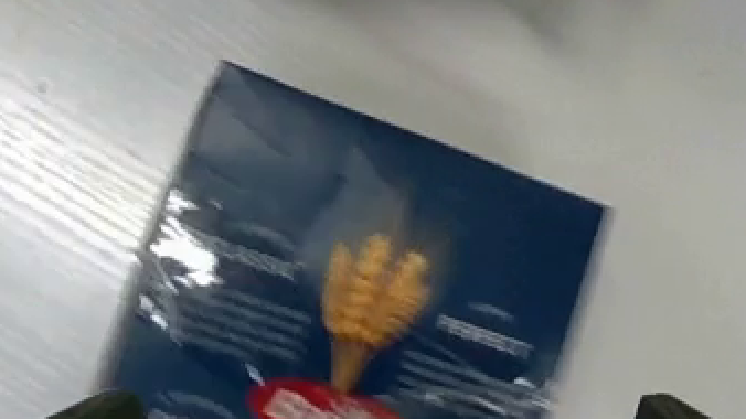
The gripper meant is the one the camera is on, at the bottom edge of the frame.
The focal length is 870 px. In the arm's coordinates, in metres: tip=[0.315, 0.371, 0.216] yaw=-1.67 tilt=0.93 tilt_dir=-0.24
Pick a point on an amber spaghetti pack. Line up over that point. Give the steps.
Amber spaghetti pack: at (358, 294)
Spot straight below the gripper: (327, 378)
Error right in the picture ≈ 0.009 m
Error up in the picture ≈ 0.027 m
Picture right, in the arm's axes = (cos(yaw), sin(yaw)) = (cos(-1.67), sin(-1.67)) = (-0.099, -0.995)
Picture up, in the arm's axes = (-sin(yaw), cos(yaw)) = (0.995, -0.099)
Move = error right · picture right + error up · picture up = 0.009 · (-0.099, -0.995) + 0.027 · (0.995, -0.099) = (0.026, -0.012) m
Goal = tip + move = (0.315, 0.371) + (0.026, -0.012) = (0.341, 0.359) m
Distance to move = √(0.026² + (-0.012)²) = 0.029 m
Lined up before the move (within 0.02 m)? 0.029 ≥ 0.02, so no
